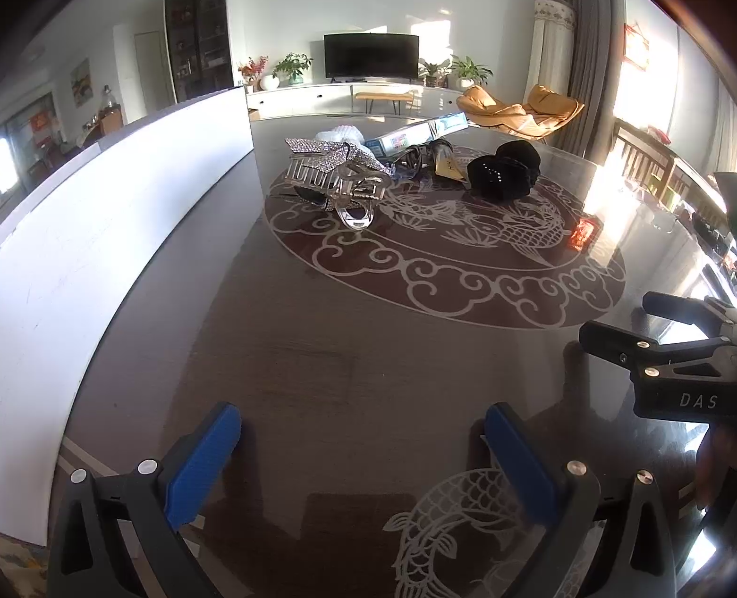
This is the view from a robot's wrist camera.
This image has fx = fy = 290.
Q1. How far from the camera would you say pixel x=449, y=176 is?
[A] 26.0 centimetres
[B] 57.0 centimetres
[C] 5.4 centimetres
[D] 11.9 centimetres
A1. A

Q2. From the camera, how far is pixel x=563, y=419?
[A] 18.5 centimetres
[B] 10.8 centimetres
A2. B

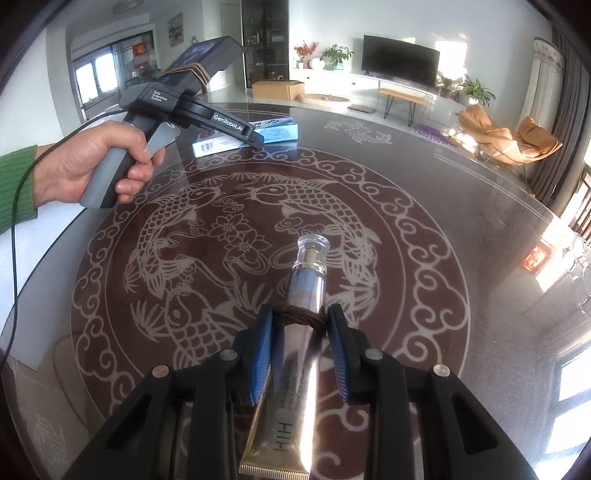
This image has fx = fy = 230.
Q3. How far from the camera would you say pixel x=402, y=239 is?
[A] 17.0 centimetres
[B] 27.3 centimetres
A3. A

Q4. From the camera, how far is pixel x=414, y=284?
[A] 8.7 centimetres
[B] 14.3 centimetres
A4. B

